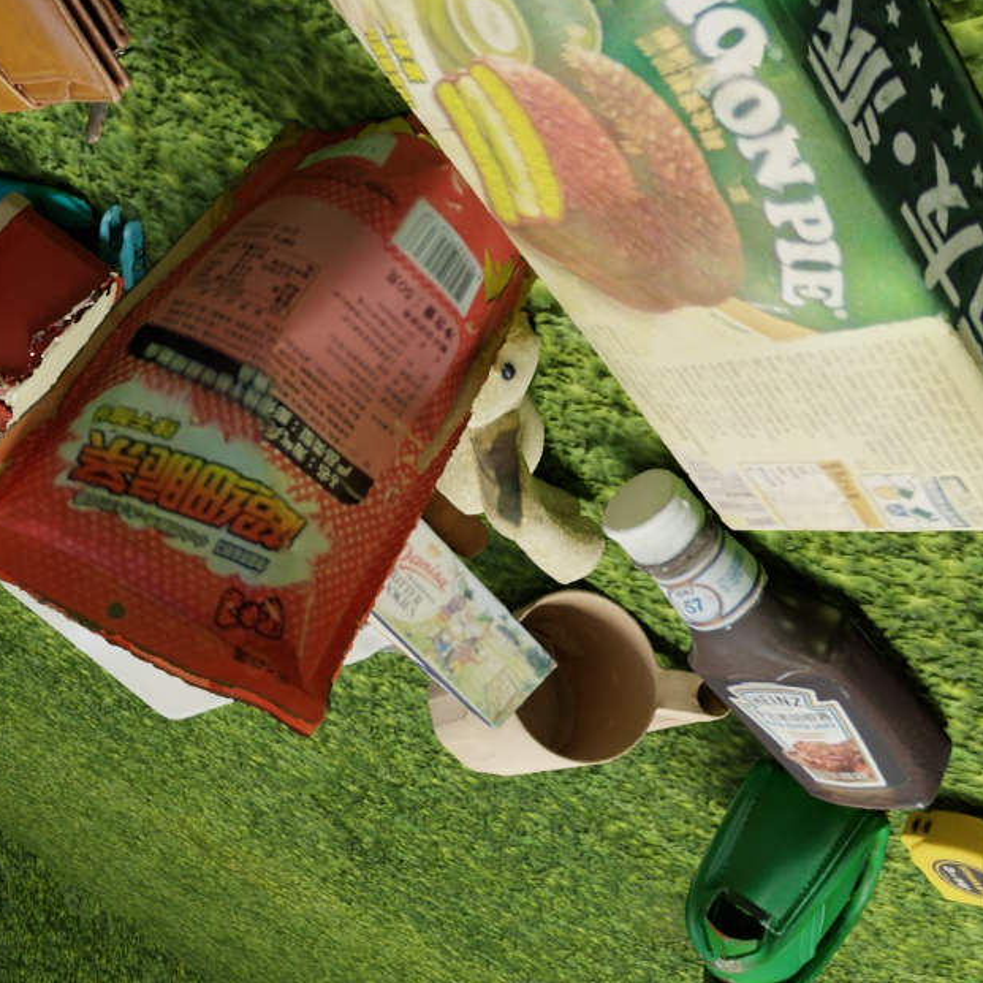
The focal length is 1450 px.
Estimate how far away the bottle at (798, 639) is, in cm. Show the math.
Opposite edges: (625, 485), (926, 806)
Physical size: about 18.8 cm
Size in pixels = sqrt((926 - 625)^2 + (806 - 485)^2) = 440 px
Depth = focal length * physical size / size in pixels = 1450 * 18.8 / 440 = 62.0 cm
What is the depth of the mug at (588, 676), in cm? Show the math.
Opposite edges: (461, 763), (695, 674)
Physical size: about 12.8 cm
Size in pixels = sqrt((695 - 461)^2 + (763 - 674)^2) = 250 px
Depth = focal length * physical size / size in pixels = 1450 * 12.8 / 250 = 74.2 cm
